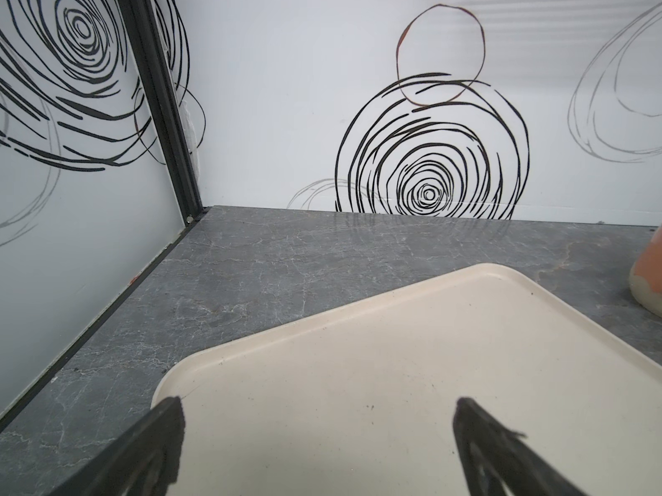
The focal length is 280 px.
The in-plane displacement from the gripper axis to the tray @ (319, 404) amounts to 0.3cm right and 11.0cm down.
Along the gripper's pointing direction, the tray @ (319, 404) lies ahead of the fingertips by 8.3cm.
